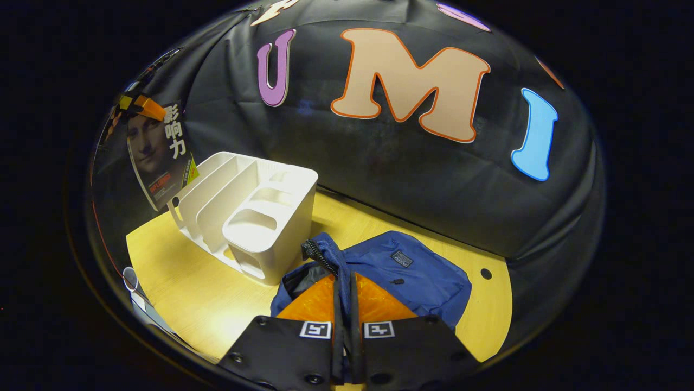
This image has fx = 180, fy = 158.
schoolbag (x, y)	<401, 271>
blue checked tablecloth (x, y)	Not in view.
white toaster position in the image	Not visible.
